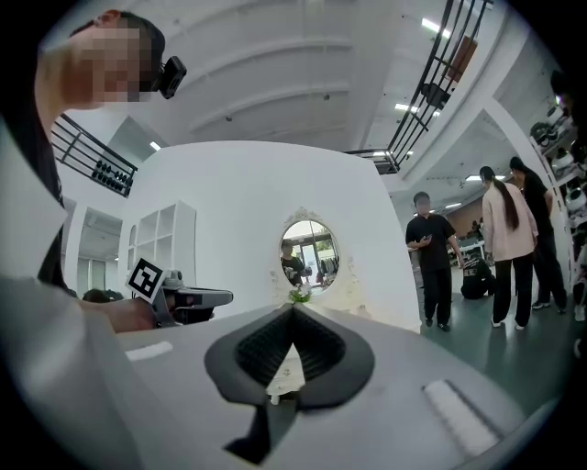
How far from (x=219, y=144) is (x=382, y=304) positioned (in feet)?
7.868

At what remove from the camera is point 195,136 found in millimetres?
3543

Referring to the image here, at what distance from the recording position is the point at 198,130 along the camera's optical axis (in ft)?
11.163

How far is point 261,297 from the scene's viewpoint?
3.150ft

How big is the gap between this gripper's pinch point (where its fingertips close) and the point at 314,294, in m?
0.924

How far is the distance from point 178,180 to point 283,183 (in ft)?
4.607

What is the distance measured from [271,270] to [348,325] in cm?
97.7

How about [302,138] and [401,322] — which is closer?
[401,322]

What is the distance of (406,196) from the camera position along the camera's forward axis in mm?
2976

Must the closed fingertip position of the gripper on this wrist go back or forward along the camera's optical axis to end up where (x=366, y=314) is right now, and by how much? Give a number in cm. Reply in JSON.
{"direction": "forward", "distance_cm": 62.0}

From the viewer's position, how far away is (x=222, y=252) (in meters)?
1.073

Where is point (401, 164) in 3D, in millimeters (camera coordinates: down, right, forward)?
(-1757, 2696, 2730)

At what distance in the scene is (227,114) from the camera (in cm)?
313.7

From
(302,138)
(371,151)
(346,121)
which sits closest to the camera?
(371,151)

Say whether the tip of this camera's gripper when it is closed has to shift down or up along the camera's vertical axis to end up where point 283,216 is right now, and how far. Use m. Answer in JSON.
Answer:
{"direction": "up", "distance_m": 0.204}

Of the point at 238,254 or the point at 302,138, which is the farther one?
the point at 302,138

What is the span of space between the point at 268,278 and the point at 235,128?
490.0 cm

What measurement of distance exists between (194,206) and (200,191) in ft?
0.572

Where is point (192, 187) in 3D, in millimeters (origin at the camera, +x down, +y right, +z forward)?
(-536, -1149, 1323)

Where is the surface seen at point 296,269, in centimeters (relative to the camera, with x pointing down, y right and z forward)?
(25.7, 2.4, 101.2)

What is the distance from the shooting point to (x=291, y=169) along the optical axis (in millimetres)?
1224

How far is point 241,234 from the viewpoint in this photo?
43.12 inches

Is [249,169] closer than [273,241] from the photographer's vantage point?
No

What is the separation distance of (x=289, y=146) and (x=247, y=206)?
0.787 meters

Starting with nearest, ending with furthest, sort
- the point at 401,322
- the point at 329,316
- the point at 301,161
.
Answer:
1. the point at 329,316
2. the point at 401,322
3. the point at 301,161

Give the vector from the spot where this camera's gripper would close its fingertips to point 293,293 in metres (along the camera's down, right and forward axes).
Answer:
(0.350, 0.004, 0.808)

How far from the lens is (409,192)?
108.09 inches
